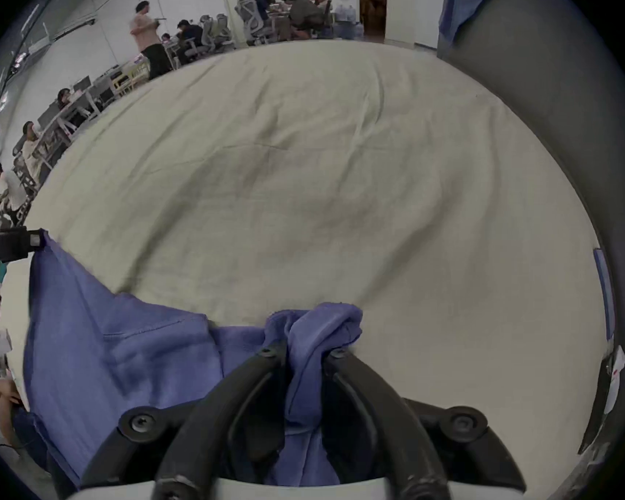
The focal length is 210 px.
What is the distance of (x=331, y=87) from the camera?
27.2 centimetres

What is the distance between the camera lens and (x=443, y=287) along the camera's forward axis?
143 mm

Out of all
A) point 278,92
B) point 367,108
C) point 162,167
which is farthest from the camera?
point 278,92

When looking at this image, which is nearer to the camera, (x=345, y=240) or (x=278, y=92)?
(x=345, y=240)

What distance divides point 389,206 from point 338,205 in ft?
0.14

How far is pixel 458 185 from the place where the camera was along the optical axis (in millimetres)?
170

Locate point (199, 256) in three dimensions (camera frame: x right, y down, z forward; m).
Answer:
(-0.088, 0.005, 0.145)

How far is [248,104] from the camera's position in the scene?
255 millimetres

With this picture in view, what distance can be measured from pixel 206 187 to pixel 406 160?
0.654 ft

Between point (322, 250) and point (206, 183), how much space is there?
0.439 ft

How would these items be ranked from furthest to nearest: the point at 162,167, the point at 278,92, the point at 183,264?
1. the point at 278,92
2. the point at 162,167
3. the point at 183,264

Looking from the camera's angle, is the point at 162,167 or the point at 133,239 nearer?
the point at 133,239

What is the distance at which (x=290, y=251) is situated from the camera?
0.485 ft

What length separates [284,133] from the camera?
208 millimetres

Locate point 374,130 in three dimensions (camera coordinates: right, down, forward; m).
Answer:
(0.073, -0.138, 0.208)

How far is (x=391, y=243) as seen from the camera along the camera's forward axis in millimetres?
150

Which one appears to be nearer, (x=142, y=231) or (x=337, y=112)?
(x=142, y=231)

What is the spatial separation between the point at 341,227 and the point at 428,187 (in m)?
0.10

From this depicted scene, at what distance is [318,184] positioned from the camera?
17.0cm

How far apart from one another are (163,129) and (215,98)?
4.34 inches

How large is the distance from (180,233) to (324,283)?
129 mm

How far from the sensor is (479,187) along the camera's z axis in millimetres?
168

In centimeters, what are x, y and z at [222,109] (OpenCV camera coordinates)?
(-13.8, -22.2, 25.6)
